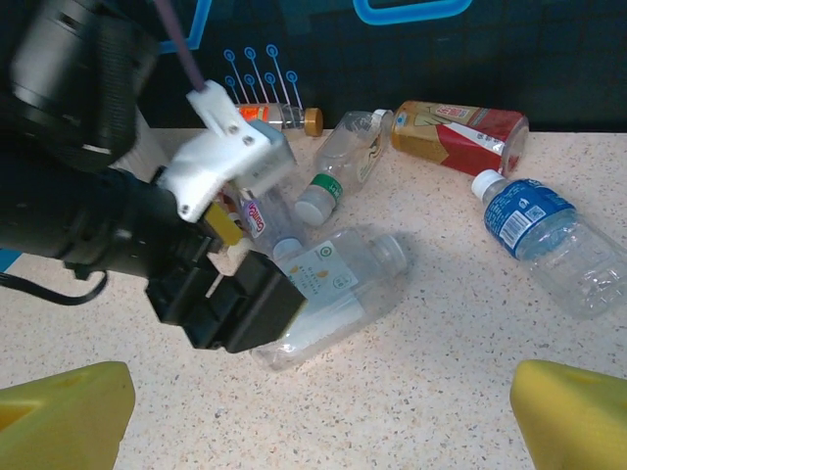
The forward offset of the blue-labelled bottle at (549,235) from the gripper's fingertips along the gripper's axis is 0.208 m.
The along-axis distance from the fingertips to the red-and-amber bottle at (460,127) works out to 0.353 m.
